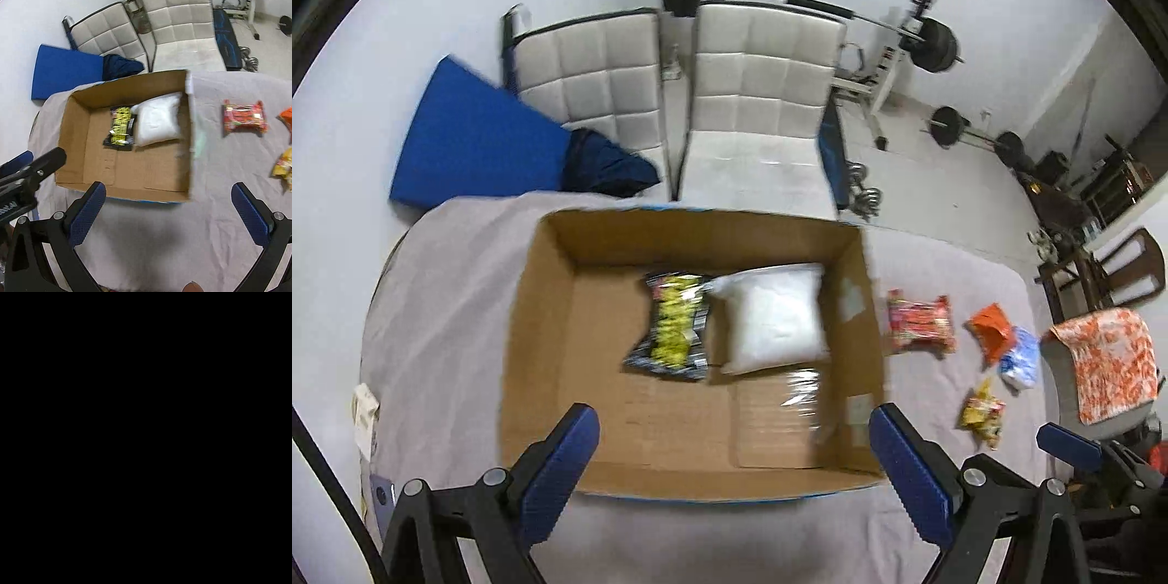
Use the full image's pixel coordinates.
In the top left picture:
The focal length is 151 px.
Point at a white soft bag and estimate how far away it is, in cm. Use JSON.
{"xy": [157, 121], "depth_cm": 31.4}
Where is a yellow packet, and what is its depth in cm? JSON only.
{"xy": [287, 168], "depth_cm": 25.6}
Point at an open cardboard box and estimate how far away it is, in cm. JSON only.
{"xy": [76, 130], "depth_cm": 37.4}
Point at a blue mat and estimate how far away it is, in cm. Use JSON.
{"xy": [63, 70], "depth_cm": 57.5}
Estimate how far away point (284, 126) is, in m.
0.304
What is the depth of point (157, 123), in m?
0.314
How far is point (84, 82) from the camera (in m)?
0.689
